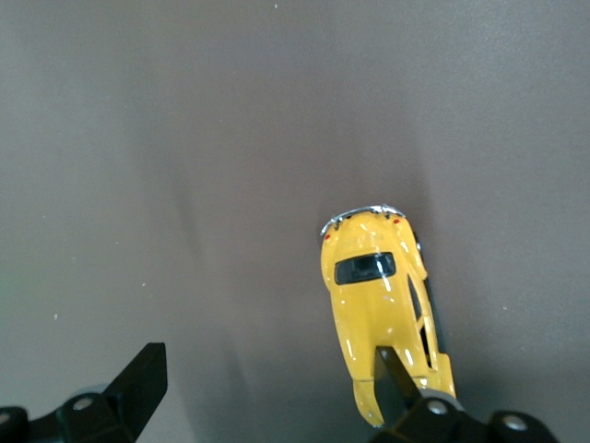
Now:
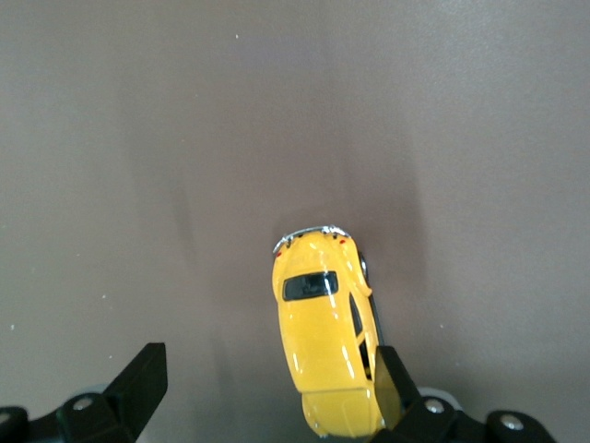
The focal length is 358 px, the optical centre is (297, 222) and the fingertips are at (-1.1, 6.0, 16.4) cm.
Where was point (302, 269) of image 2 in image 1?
[354, 251]
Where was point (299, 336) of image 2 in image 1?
[352, 322]
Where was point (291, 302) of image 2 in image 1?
[344, 286]
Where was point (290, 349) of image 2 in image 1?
[344, 335]
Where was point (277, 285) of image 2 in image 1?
[327, 269]
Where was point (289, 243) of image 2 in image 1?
[338, 224]
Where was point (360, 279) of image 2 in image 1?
[417, 260]
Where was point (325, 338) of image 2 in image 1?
[381, 323]
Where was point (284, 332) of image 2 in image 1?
[337, 318]
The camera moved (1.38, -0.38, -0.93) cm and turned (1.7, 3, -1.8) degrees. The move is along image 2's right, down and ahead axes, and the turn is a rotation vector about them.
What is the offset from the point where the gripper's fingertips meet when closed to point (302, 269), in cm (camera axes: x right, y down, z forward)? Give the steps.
In image 1: (354, 251)
Lens distortion: small
Corrected for the turn = (354, 251) rotated by (-1.7, -3, 1.8) degrees = (334, 263)
Shift in x = 334 − 302 = 32 px
Pixels from centre = 334 − 297 = 37 px
Depth = (focal length × move right − pixels from centre × move ahead) ÷ shift = (358 × 1.38 − 37 × (-0.93)) ÷ 32 = (494.04 − (-34.41)) ÷ 32 = 528.45 ÷ 32 = 16.5 cm
Right of the camera = (x − centre x) × depth ÷ focal length = (302 − 297) × 16.5 ÷ 358 = 0.2 cm
Down from the camera = (y − centre y) × depth ÷ focal length = (269 − 222) × 16.5 ÷ 358 = 2.2 cm
From the fingertips = (right, down, depth) − fingertips = (0.2, 2.2, 16.5) − (-1.1, 6.0, 16.4) = (1.3, -3.8, 0.1) cm
Is that point where the fingertips would close? no
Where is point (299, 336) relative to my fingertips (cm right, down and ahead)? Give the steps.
In image 1: (352, 322)
Lens distortion: small
Corrected for the turn = (352, 322) rotated by (-1.7, -3, 1.8) degrees = (330, 334)
Shift in x = 330 − 299 = 31 px
Pixels from centre = 330 − 297 = 33 px
Depth = (focal length × move right − pixels from centre × move ahead) ÷ shift = (358 × 1.38 − 33 × (-0.93)) ÷ 31 = (494.04 − (-30.69)) ÷ 31 = 524.73 ÷ 31 = 16.9 cm
Right of the camera = (x − centre x) × depth ÷ focal length = (299 − 297) × 16.9 ÷ 358 = 0.1 cm
Down from the camera = (y − centre y) × depth ÷ focal length = (336 − 222) × 16.9 ÷ 358 = 5.4 cm
From the fingertips = (right, down, depth) − fingertips = (0.1, 5.4, 16.9) − (-1.1, 6.0, 16.4) = (1.2, -0.6, 0.5) cm
Is that point where the fingertips would close? maybe
